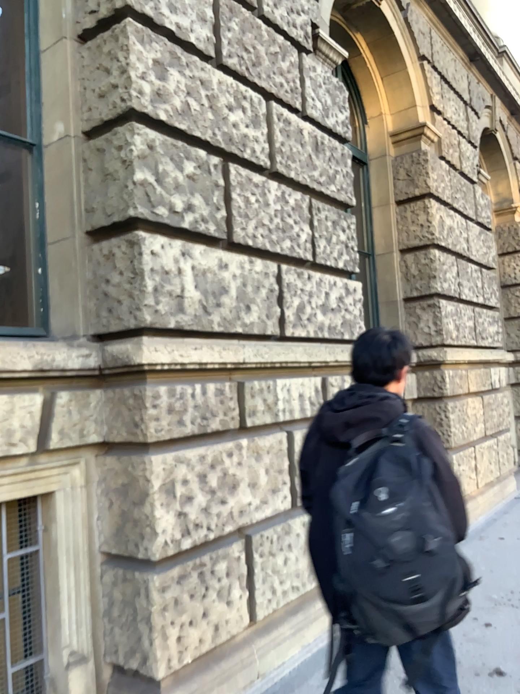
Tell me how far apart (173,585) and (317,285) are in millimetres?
2082

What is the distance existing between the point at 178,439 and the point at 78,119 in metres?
1.66

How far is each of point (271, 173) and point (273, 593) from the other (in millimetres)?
2440

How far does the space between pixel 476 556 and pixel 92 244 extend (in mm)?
3934

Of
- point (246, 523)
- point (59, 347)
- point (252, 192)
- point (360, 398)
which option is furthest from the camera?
point (252, 192)

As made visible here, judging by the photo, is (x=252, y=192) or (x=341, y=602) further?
(x=252, y=192)

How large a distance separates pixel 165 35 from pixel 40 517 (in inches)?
94.6

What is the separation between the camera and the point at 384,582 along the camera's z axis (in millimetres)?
1608

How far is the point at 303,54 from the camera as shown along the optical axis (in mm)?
4094

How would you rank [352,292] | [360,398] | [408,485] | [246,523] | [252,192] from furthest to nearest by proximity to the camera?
[352,292] > [252,192] > [246,523] > [360,398] > [408,485]

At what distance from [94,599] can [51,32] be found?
2790 mm

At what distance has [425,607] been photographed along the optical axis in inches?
64.5

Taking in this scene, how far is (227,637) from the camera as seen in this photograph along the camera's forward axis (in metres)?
2.87

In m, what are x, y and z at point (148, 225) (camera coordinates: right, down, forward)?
(-0.51, -0.53, 2.70)

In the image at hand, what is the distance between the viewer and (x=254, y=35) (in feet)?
11.7

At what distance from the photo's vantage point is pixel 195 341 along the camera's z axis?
2902 millimetres

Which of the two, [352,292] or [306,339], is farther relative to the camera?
[352,292]

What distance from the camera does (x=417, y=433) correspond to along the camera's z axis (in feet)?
5.97

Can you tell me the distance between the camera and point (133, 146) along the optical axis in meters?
2.72

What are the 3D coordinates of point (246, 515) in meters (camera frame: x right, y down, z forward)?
(-0.07, 0.93, 3.08)

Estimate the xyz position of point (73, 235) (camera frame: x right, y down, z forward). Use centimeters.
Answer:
(-91, -51, 286)

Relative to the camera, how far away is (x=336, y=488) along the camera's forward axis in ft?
5.83
